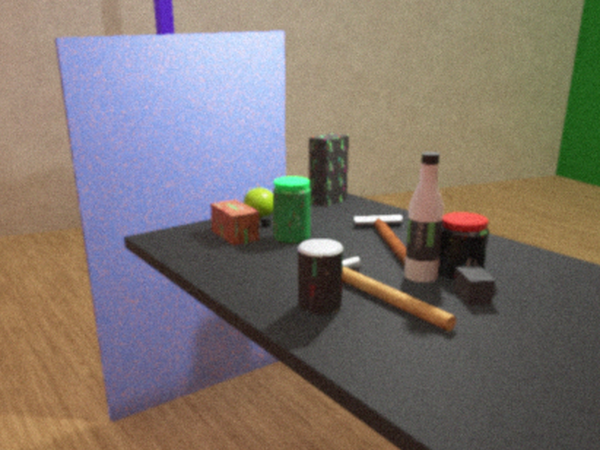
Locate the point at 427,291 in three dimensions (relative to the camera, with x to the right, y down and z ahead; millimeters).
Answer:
(225, 119, 1039)

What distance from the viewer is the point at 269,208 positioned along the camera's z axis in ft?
4.730

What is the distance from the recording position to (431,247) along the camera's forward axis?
3.481 ft

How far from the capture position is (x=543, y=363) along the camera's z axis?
810mm

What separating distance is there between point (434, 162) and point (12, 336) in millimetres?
2035

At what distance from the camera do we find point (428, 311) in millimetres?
912

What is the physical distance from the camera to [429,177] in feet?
3.401

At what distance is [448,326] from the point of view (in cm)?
89.1

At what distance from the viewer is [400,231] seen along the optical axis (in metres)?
1.366

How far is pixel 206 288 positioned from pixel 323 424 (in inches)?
37.38

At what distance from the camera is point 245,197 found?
1.446 m

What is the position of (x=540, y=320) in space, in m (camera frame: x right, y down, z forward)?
(0.377, 0.151, 0.933)

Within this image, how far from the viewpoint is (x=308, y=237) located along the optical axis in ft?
4.259

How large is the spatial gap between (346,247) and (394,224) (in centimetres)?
18.3

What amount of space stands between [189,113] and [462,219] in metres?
0.937

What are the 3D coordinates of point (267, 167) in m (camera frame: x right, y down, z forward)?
(-0.108, -0.191, 1.922)

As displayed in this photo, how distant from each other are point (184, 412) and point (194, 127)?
92.5cm

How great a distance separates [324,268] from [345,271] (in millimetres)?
159
